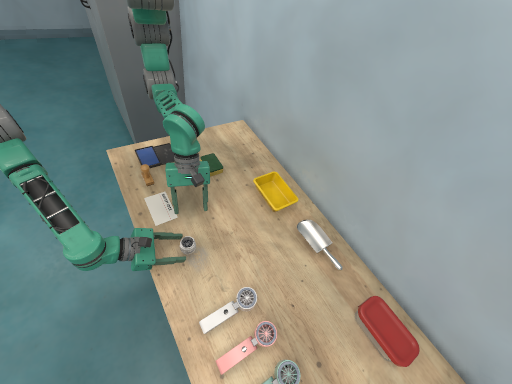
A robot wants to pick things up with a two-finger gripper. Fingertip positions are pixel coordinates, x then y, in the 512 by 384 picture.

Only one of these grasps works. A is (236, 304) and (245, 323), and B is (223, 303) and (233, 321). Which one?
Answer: B

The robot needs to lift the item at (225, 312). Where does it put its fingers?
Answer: [[224, 302], [232, 322]]

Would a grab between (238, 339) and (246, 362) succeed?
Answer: Yes

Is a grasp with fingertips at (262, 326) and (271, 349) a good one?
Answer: No

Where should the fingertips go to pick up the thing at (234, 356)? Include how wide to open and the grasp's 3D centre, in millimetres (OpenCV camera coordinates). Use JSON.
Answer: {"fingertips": [[241, 337], [251, 358]], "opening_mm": 54, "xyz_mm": [-26, 412, 624]}

